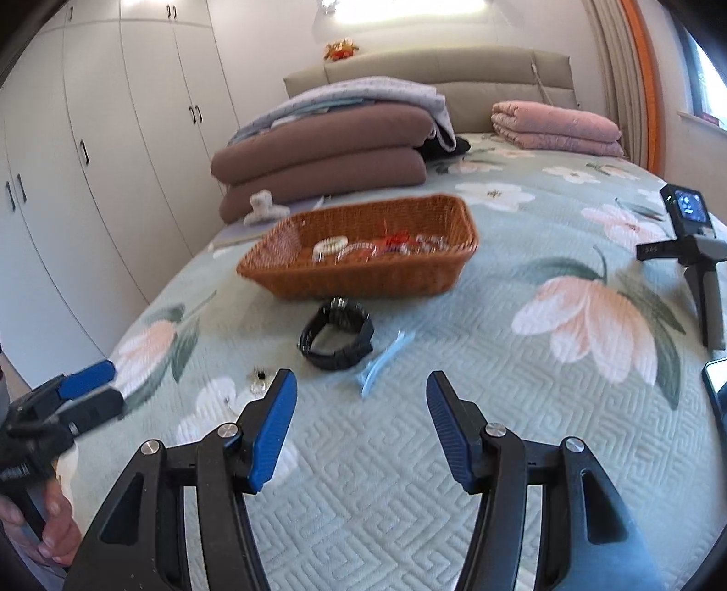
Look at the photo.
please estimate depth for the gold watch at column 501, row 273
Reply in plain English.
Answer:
I don't see a gold watch.
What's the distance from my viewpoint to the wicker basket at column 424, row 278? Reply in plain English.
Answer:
The scene depth at the wicker basket at column 424, row 278 is 28.9 cm.
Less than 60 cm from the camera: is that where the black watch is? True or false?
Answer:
true
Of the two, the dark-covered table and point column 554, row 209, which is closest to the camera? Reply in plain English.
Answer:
I can't find the dark-covered table in this picture.
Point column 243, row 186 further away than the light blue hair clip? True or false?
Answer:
true
